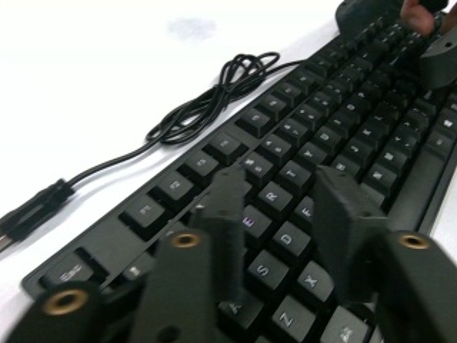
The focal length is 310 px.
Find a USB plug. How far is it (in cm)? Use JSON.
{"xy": [20, 222], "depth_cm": 14.3}
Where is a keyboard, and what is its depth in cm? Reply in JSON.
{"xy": [347, 116], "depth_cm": 20.2}
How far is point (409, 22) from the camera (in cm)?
21.6
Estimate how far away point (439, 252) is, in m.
0.064
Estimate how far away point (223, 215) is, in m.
0.077
